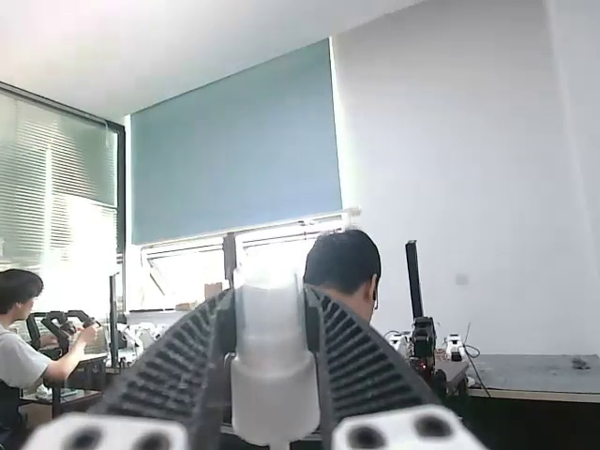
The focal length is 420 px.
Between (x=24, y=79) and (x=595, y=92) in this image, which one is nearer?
(x=595, y=92)

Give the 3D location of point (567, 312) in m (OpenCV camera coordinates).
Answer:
(1.101, 0.365, 1.710)

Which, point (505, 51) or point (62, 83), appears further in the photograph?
point (62, 83)

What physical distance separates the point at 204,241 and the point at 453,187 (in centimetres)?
160.6

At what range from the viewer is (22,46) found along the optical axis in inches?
96.04

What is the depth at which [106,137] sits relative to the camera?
10.654ft

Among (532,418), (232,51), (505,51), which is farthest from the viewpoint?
(232,51)

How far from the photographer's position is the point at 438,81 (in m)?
2.007

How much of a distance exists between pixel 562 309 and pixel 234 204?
5.891 ft

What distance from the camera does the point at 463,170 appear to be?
6.385 feet

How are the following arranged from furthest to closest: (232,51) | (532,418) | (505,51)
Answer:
(232,51) > (505,51) > (532,418)

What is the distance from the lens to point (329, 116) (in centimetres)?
233.2

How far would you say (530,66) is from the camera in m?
1.800

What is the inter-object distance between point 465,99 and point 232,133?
4.577 feet

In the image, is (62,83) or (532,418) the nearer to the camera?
(532,418)

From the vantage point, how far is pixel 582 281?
1.693 metres

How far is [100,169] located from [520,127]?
275.6 cm

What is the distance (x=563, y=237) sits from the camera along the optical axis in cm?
173.2

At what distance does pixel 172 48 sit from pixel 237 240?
1.192 m

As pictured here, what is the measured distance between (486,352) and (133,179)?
2.596 metres

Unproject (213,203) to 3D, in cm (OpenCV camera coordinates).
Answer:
(-51.9, -11.4, 276.9)

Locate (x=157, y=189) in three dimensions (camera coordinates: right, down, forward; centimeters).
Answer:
(-97.6, -22.7, 306.0)

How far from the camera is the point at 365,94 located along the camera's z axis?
7.235 feet
